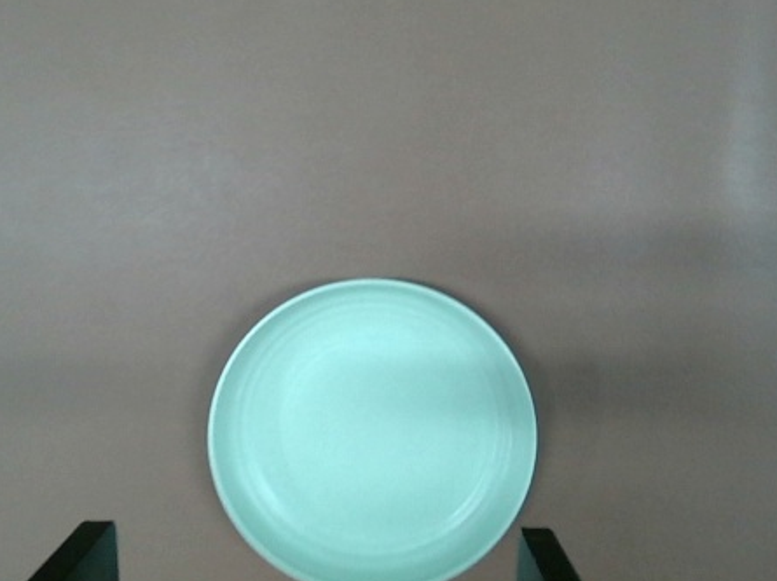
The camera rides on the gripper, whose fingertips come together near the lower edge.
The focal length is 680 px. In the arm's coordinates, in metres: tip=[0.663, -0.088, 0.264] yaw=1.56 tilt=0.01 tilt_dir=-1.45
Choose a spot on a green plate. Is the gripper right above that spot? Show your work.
Green plate: pixel (374, 438)
Spot straight below the gripper: (351, 366)
Gap right in the picture ~ 0.014 m
Gap up in the picture ~ -0.047 m
Picture right, in the arm's axes = (cos(yaw), sin(yaw)) = (cos(1.56), sin(1.56)) = (0.011, 1.000)
Picture up, in the arm's axes = (-sin(yaw), cos(yaw)) = (-1.000, 0.011)
Move = gap right * picture right + gap up * picture up = 0.014 * (0.011, 1.000) + (-0.047) * (-1.000, 0.011) = (0.047, 0.013) m
Target = tip + move = (0.663, -0.088) + (0.047, 0.013) = (0.710, -0.075) m
Length of the move = sqrt(0.047**2 + 0.013**2) = 0.049 m
Lined up (within 0.02 m)? 0.049 >= 0.02, so no
